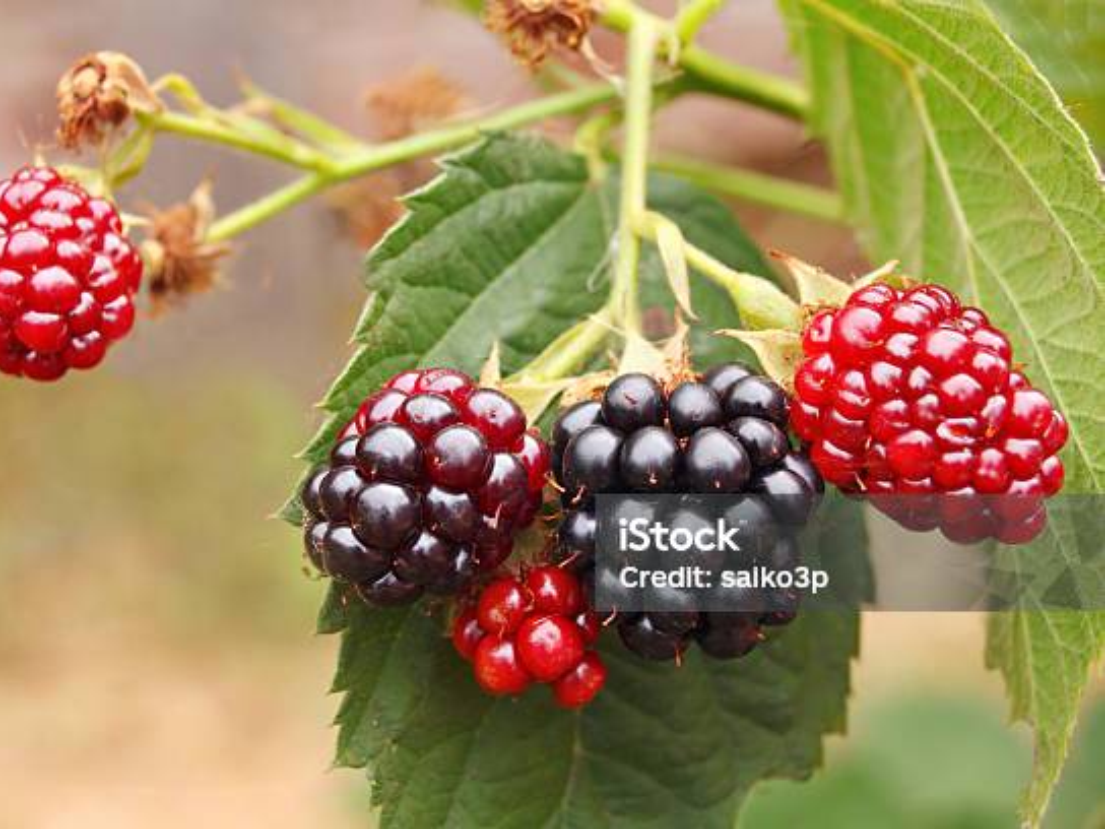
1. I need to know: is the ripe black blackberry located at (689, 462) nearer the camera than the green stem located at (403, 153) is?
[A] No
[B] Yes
B
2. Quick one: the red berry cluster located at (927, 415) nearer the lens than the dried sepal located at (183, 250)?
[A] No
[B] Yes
B
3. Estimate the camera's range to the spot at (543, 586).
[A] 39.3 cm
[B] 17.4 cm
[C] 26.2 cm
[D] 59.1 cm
B
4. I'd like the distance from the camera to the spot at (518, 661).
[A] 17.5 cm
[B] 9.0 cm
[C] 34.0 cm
A
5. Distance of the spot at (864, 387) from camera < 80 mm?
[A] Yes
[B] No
B
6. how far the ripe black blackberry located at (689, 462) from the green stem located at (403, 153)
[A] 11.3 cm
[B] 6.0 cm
B
